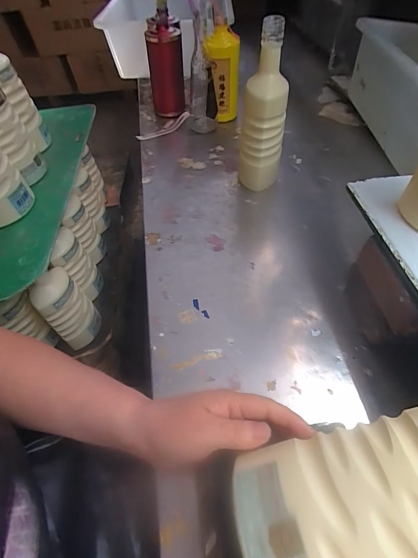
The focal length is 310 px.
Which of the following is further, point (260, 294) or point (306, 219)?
point (306, 219)

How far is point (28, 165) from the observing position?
0.580 m

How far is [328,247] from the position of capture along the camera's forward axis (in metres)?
0.521

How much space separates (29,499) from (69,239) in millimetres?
516

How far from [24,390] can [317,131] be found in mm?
726

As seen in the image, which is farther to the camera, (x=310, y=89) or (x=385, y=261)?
(x=310, y=89)

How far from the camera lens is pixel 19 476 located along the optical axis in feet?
0.789

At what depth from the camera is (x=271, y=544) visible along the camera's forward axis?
0.660 ft

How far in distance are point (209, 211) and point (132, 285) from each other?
61.8cm

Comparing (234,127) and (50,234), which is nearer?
(50,234)

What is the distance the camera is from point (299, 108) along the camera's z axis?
71.2cm

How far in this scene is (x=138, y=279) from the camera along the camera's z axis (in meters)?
1.125

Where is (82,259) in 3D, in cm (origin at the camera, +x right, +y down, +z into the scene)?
(-27.6, -4.3, 68.5)

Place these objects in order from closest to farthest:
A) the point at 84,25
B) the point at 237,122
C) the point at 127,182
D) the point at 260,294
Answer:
1. the point at 260,294
2. the point at 237,122
3. the point at 84,25
4. the point at 127,182

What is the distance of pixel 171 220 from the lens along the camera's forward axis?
0.563m

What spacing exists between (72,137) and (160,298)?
1.509 feet

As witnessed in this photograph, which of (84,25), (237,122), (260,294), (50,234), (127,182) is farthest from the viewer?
(127,182)

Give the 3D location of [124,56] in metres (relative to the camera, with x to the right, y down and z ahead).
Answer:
(-0.199, -0.521, 0.736)

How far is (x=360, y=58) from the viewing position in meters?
0.701

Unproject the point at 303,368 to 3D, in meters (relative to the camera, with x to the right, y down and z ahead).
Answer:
(0.119, 0.113, 0.396)

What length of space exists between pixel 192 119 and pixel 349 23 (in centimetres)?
52.6

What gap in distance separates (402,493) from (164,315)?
322 mm

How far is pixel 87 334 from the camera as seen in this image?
67.6 cm
